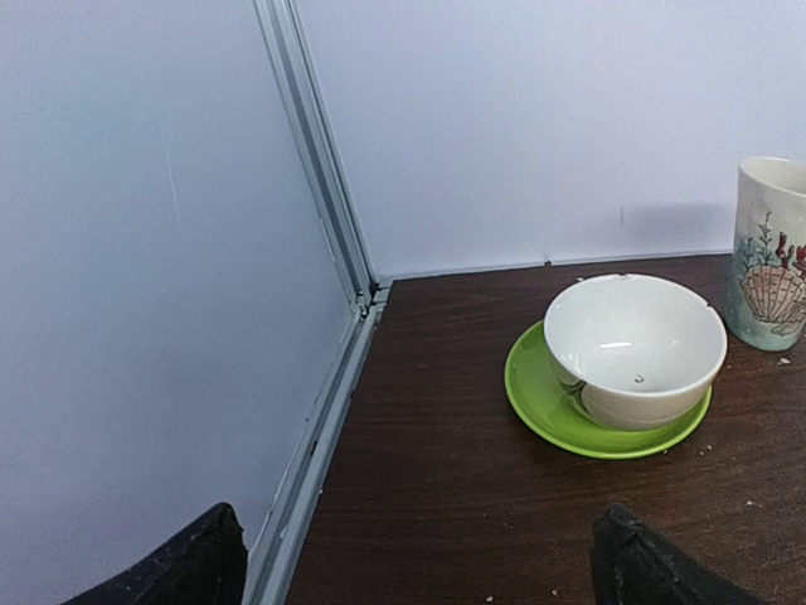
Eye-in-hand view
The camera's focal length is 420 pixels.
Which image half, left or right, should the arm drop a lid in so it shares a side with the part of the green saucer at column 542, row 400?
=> right
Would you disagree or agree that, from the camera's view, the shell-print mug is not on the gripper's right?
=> disagree
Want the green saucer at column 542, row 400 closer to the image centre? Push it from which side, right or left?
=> right
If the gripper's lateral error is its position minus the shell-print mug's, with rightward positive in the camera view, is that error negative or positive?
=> negative
